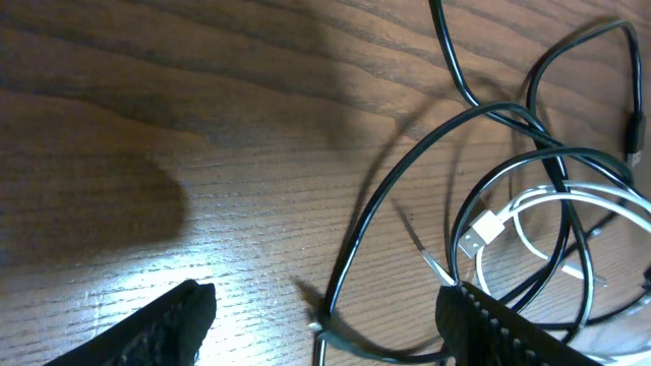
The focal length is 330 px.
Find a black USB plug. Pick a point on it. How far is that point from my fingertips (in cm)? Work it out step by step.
Where the fingertips would meet: pixel (324, 300), depth ~ 9.5 cm
Black USB plug: pixel (634, 143), depth ~ 26.6 cm
Forward = object depth - fingertip depth = 26.6 - 9.5 = 17.1 cm
Right of the fingertips ~ 25.0 cm
Down from the fingertips ~ -6.6 cm
Total distance = sqrt(forward**2 + right**2 + down**2) = sqrt(17.1**2 + 25.0**2 + (-6.6)**2) = 31.0 cm
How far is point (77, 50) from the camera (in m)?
0.09
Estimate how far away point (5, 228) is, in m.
0.09
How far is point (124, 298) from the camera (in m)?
0.11
